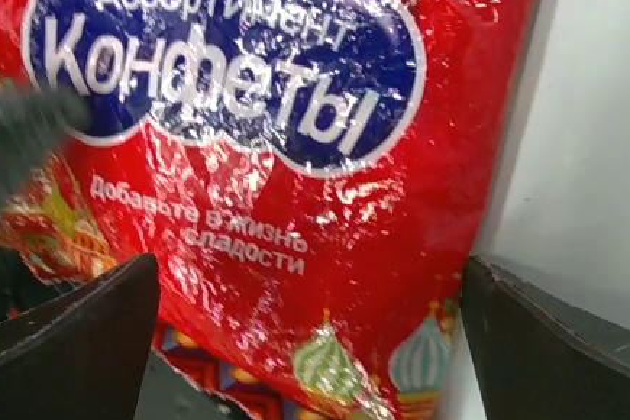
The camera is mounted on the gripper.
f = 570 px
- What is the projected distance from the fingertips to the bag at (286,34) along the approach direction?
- 4.3 cm
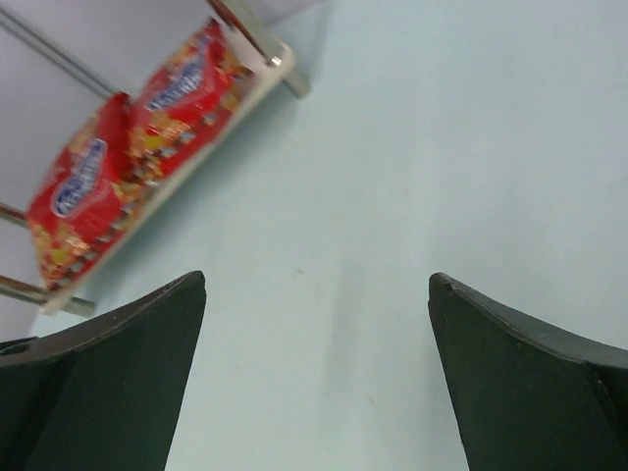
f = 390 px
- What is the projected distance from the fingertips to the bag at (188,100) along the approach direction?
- 32.0 cm
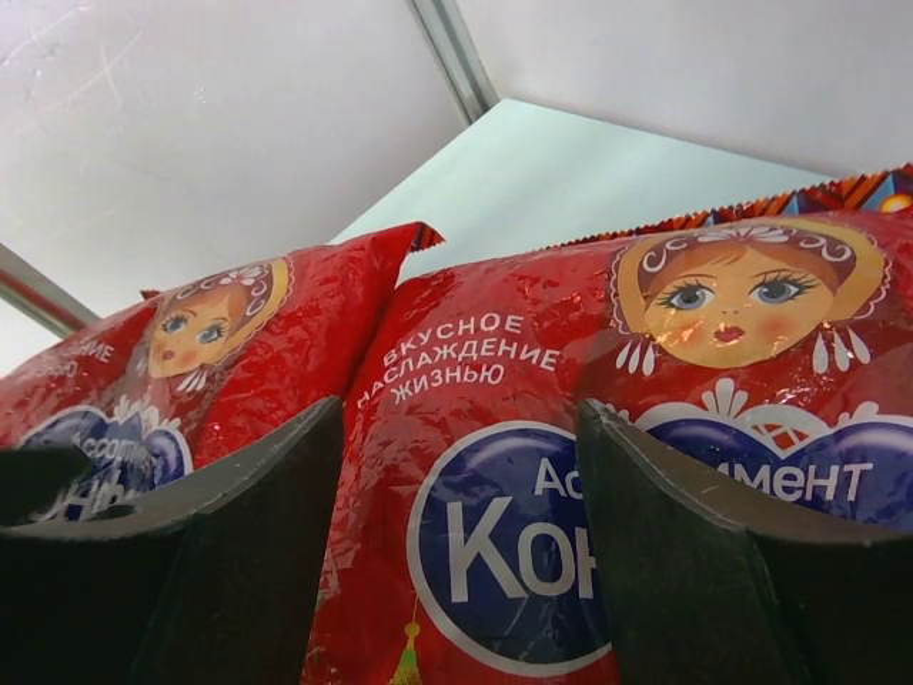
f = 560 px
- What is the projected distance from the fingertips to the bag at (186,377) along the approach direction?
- 3.3 cm
